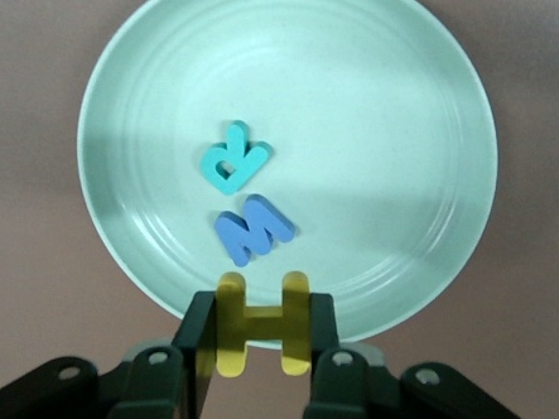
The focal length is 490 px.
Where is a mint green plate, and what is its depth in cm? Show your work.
Location: (341, 72)
Edges: (81, 114), (495, 173)
Size in the image = sqrt((495 - 81)^2 + (173 - 114)^2) = 418 px
True size: about 19.5 cm
Distance = focal length * true size / size in the image = 490 * 19.5 / 418 = 22.9 cm
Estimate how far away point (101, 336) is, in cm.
30.7
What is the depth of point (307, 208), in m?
0.261
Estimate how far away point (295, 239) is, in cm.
26.7
